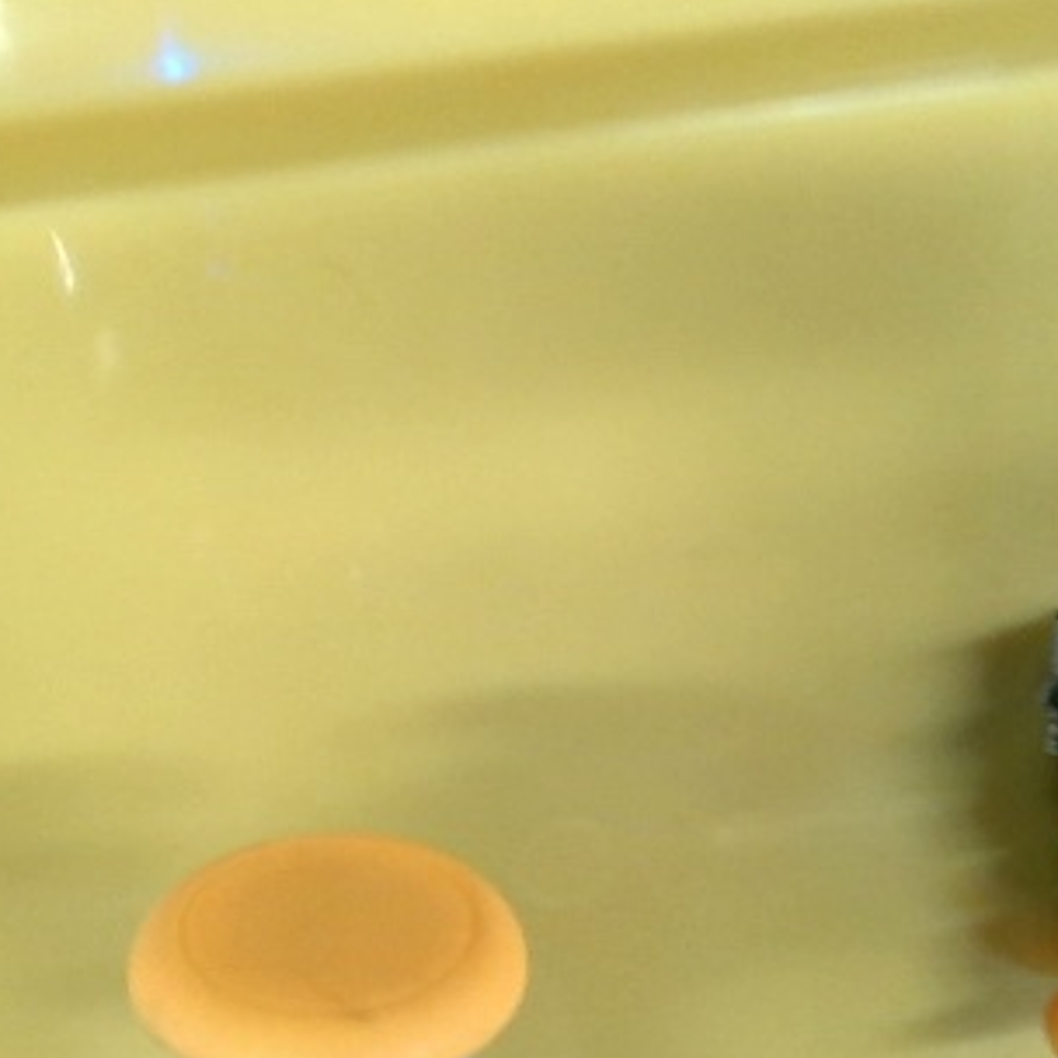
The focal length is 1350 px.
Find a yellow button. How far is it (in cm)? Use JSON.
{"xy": [332, 969], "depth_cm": 13.1}
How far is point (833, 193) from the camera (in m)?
0.178
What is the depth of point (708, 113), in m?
0.172
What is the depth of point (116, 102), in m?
0.143
